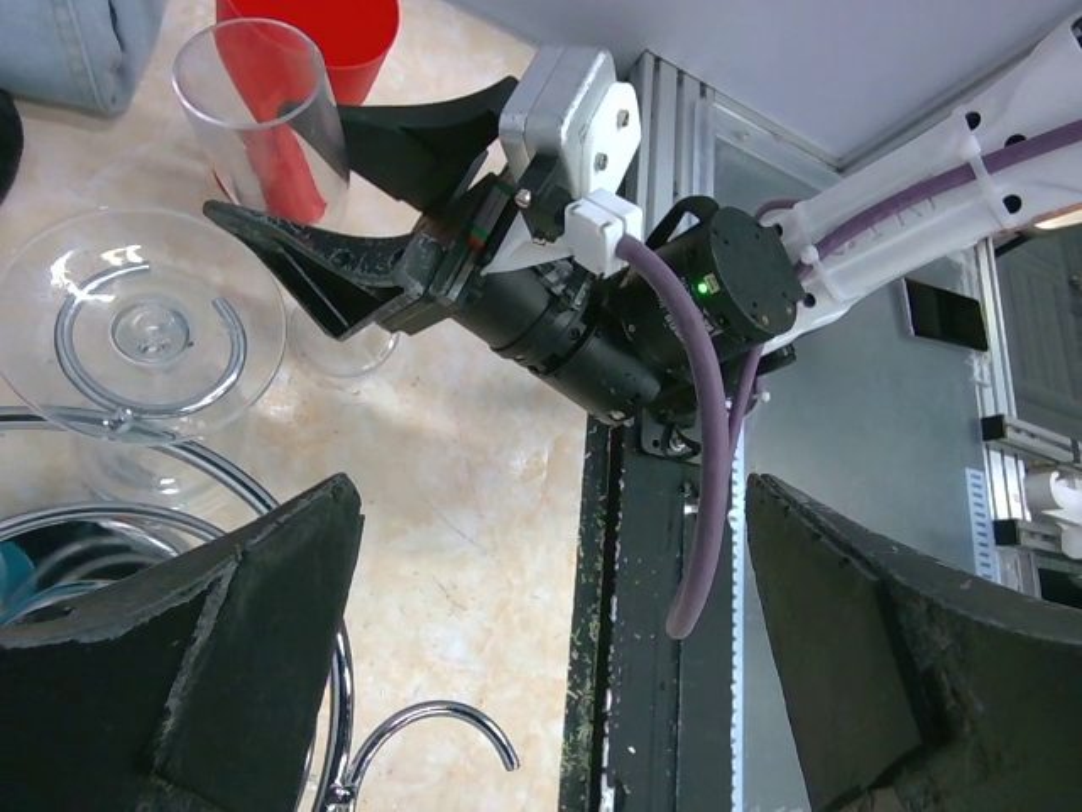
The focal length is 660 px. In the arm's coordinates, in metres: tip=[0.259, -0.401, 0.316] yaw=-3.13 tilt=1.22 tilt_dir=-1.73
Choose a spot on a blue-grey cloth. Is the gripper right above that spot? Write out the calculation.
Blue-grey cloth: at (70, 51)
Going straight down, the gripper lands at: (351, 574)
Offset right in the picture ≈ -0.189 m
Offset up in the picture ≈ 0.274 m
Picture right, in the arm's axes = (cos(yaw), sin(yaw)) = (cos(-3.13), sin(-3.13)) = (-1.000, -0.012)
Picture up, in the arm's axes = (-sin(yaw), cos(yaw)) = (0.012, -1.000)
Move = offset right * picture right + offset up * picture up = -0.189 * (-1.000, -0.012) + 0.274 * (0.012, -1.000) = (0.192, -0.272) m
Goal = tip + move = (0.259, -0.401) + (0.192, -0.272) = (0.451, -0.673) m
Distance to move = sqrt(0.192^2 + (-0.272)^2) = 0.333 m
Lined up (within 0.02 m)? 0.333 >= 0.02, so no
